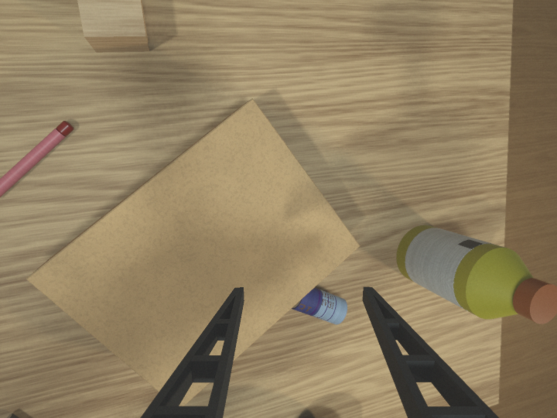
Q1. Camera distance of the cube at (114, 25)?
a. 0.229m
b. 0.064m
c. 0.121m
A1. a. 0.229m

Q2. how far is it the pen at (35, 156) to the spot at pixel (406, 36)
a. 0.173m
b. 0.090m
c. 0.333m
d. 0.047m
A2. c. 0.333m

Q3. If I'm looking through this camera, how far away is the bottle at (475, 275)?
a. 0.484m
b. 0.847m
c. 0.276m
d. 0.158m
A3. c. 0.276m

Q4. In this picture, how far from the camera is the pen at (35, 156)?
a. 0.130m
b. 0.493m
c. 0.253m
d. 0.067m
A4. c. 0.253m

